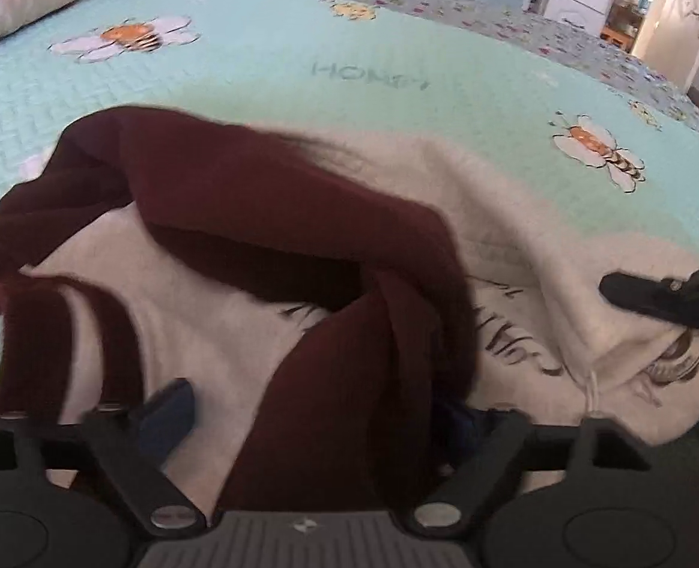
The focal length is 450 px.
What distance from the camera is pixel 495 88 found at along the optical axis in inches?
19.52

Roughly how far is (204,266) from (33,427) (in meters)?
0.102

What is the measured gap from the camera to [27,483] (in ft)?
0.184

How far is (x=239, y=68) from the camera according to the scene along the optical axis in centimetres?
39.2

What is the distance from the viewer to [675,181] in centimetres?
47.0

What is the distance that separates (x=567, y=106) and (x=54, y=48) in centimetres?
65.3

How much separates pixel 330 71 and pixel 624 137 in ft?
1.365

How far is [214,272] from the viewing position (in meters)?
0.170

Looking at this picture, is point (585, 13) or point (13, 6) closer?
point (13, 6)

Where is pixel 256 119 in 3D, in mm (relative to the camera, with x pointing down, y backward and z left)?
(-128, -326, 70)

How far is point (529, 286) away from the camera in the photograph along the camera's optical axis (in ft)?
0.658

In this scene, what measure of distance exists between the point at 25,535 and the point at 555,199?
381 mm

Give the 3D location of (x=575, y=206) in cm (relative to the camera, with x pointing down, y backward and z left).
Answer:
(-6.4, -34.1, -19.2)

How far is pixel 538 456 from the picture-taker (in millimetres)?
87

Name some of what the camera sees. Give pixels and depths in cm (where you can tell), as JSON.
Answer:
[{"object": "sweater", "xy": [251, 255]}, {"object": "bed", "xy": [251, 51], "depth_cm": 42.7}]

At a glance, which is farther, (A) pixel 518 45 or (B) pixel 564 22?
(B) pixel 564 22

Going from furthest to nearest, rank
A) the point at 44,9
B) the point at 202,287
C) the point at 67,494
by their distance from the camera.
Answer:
the point at 44,9 → the point at 202,287 → the point at 67,494

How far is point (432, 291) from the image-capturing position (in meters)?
0.148
